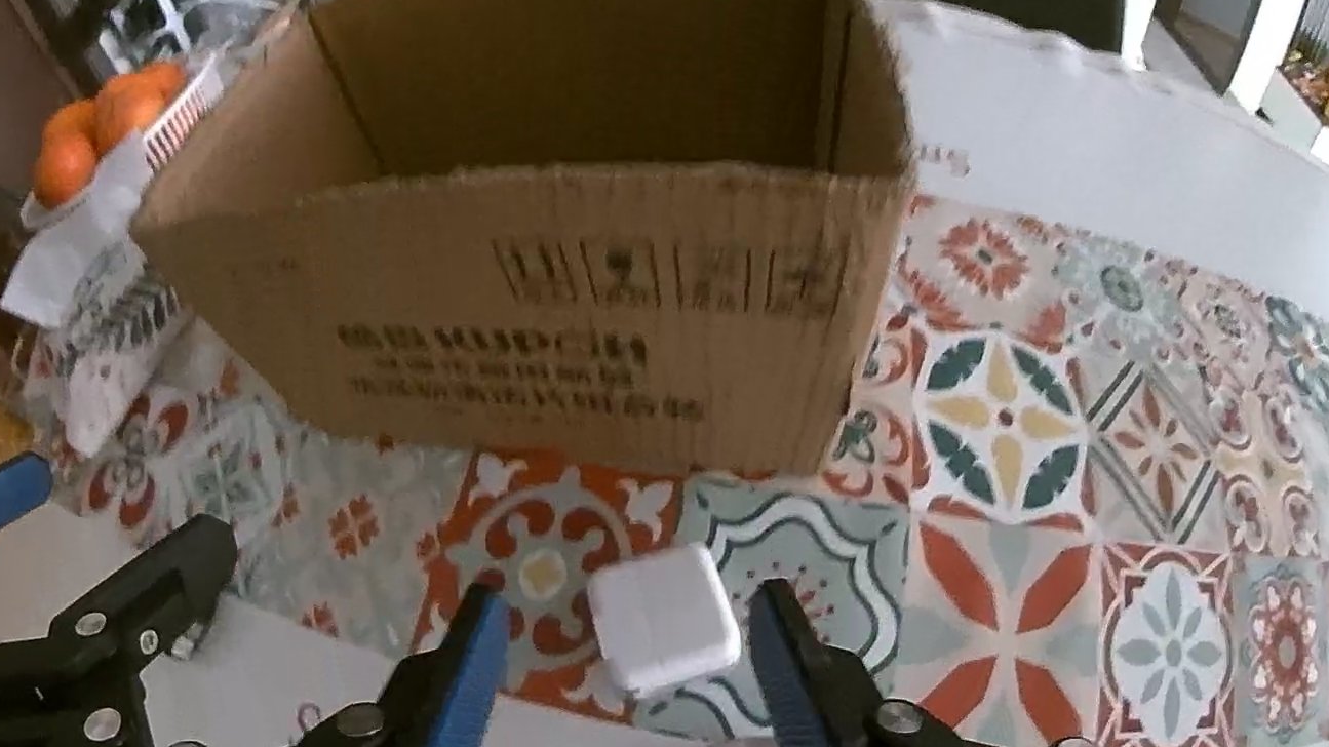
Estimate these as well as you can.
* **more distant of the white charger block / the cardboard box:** white charger block
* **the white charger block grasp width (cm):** 4.4
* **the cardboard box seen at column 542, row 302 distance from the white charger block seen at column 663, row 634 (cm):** 11.0
